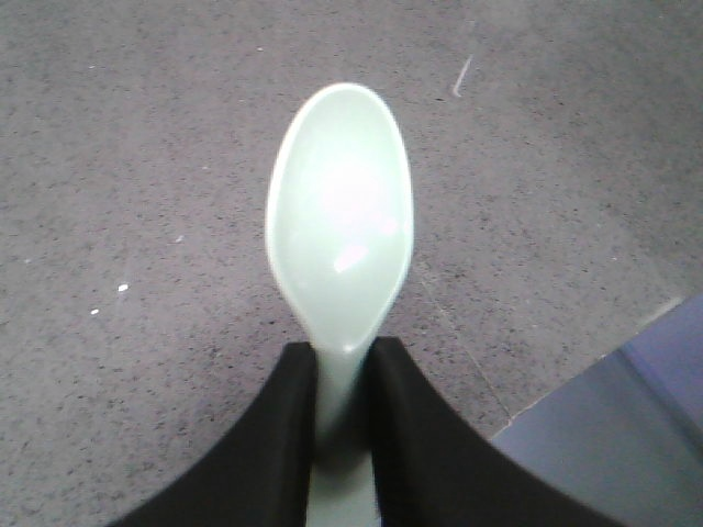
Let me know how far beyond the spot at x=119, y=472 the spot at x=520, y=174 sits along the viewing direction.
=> Approximately 5.9 inches
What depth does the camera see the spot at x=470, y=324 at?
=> Approximately 16.3 inches
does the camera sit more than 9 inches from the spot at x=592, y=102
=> Yes
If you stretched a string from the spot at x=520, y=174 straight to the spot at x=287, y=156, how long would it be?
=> Approximately 16.2 inches
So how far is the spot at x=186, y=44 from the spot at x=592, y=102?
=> Approximately 15.7 inches
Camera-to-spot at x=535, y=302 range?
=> Approximately 16.9 inches
